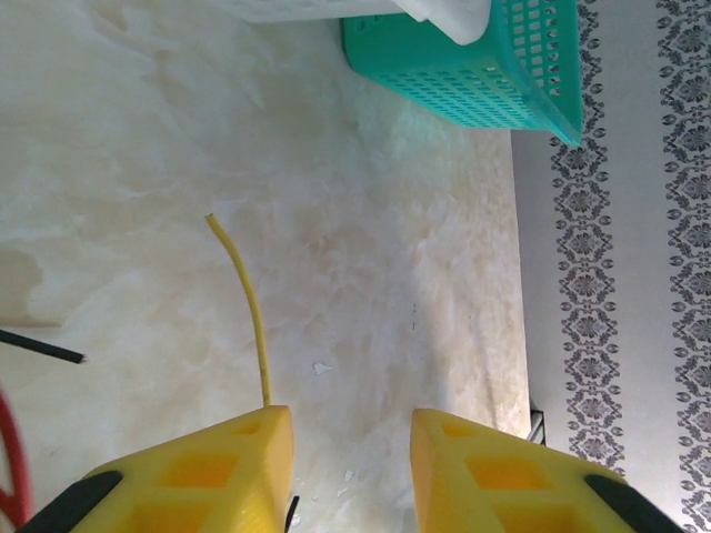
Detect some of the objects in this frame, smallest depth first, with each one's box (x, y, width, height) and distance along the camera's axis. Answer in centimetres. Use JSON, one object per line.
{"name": "black wire", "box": [0, 330, 86, 34], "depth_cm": 13.1}
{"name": "yellow wire", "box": [206, 213, 66, 193], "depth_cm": 20.7}
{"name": "teal plastic basket", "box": [342, 0, 240, 145], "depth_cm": 22.3}

